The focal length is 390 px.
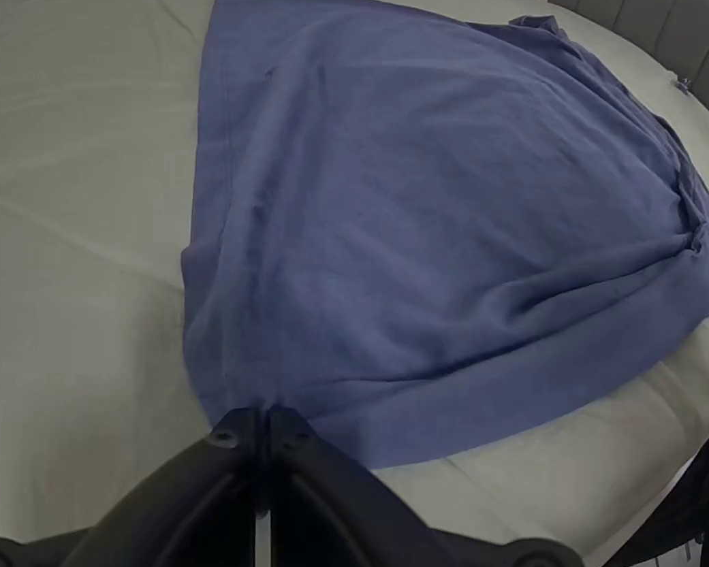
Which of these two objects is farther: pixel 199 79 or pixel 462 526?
pixel 199 79

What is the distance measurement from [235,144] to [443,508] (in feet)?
0.653

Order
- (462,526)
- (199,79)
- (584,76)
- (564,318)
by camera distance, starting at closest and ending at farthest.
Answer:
(462,526), (564,318), (199,79), (584,76)

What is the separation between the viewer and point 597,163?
276 mm

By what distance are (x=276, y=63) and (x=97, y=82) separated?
0.455 ft

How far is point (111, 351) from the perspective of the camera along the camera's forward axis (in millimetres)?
122

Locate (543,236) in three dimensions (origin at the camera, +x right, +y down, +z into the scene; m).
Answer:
(0.109, -0.024, 0.207)

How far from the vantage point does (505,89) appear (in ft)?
1.037

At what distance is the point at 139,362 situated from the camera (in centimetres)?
12.4

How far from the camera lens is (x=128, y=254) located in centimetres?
14.6

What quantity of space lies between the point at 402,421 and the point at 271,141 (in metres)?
0.154

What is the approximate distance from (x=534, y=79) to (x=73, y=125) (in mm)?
431

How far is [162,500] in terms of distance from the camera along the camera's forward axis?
6.1 centimetres

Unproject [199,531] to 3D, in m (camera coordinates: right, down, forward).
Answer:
(-0.027, 0.049, 0.062)

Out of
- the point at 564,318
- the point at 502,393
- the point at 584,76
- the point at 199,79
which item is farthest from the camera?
the point at 584,76

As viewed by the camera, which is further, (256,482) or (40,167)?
(40,167)

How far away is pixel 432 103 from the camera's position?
0.264m

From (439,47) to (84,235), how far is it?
374 mm

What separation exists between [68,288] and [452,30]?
48.0 centimetres

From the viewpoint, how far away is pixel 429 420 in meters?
0.132

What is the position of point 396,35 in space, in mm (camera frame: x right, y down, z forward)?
(55, -251, 346)

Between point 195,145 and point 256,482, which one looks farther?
point 195,145

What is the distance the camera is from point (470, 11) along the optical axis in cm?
52.9
